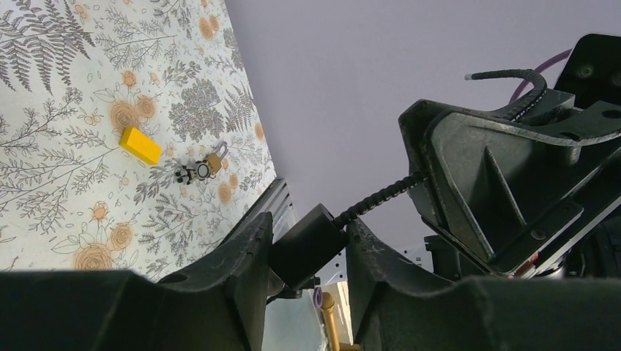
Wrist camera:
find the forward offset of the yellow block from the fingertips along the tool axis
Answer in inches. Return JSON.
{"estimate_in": 7.7}
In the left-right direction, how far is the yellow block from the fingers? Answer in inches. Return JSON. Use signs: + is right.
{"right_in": -8.3}
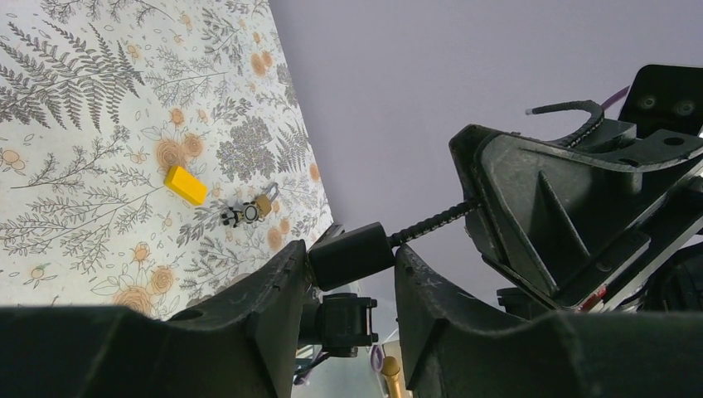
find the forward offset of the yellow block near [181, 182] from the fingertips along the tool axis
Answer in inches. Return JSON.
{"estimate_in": 7.9}
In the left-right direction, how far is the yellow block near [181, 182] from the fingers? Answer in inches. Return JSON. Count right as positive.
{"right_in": -7.8}
